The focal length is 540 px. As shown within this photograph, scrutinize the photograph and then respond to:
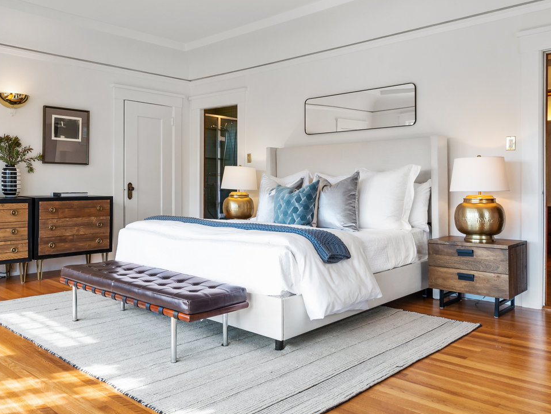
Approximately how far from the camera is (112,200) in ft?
19.9

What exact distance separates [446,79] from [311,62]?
1.59 m

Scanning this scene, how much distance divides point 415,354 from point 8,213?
3865 mm

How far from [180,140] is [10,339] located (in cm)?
428

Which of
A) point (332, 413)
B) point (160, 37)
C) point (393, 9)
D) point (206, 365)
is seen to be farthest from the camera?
point (160, 37)

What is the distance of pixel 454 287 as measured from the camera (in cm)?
434

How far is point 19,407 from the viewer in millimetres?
2461

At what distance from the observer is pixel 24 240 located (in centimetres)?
516

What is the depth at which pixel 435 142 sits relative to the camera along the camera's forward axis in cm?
475

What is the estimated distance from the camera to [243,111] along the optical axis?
263 inches

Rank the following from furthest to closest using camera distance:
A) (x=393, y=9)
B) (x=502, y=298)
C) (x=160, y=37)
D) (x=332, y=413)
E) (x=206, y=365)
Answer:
(x=160, y=37)
(x=393, y=9)
(x=502, y=298)
(x=206, y=365)
(x=332, y=413)

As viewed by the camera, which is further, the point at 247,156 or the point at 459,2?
the point at 247,156

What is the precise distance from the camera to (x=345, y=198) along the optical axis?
4501 millimetres

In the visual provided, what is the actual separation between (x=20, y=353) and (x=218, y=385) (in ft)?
4.28

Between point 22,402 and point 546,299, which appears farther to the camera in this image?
point 546,299

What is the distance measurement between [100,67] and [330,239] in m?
4.12

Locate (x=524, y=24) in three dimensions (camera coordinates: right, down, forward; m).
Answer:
(2.01, -1.49, 4.46)

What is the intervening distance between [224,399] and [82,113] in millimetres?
4493

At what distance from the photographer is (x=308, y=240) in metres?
3.39

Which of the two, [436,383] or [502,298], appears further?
[502,298]

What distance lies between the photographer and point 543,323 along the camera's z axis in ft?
13.3

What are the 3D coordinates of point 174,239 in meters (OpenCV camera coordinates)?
(-0.74, 0.23, 3.92)

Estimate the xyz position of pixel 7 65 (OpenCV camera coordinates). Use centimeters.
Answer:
(-279, -147, 542)
